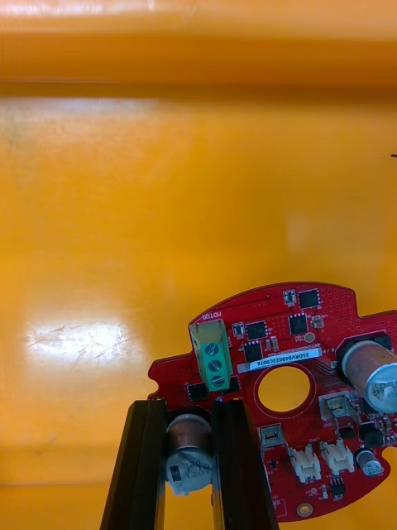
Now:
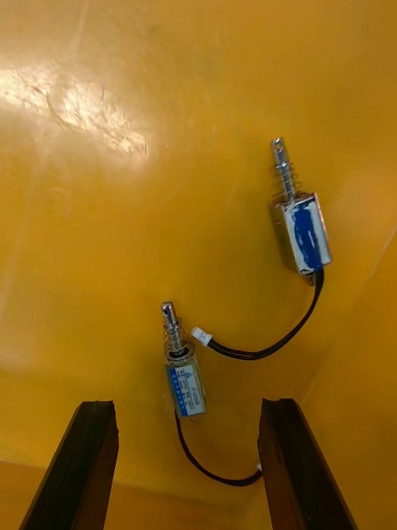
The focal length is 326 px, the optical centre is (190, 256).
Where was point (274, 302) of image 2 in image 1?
out of view
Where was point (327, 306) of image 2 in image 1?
out of view
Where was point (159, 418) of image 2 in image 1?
out of view
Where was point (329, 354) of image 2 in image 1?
out of view
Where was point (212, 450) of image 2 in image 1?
out of view
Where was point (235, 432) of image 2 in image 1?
out of view
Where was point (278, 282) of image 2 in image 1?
out of view
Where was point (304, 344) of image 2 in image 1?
out of view
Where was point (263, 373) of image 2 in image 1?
out of view
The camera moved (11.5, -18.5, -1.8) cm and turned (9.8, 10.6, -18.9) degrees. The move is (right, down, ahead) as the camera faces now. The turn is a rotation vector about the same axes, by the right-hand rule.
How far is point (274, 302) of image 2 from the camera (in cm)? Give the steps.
Same point in image 1: out of view, so can't triangulate
Estimated depth: about 14.9 cm
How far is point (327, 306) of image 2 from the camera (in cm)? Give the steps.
Same point in image 1: out of view, so can't triangulate
Estimated depth: about 15.2 cm
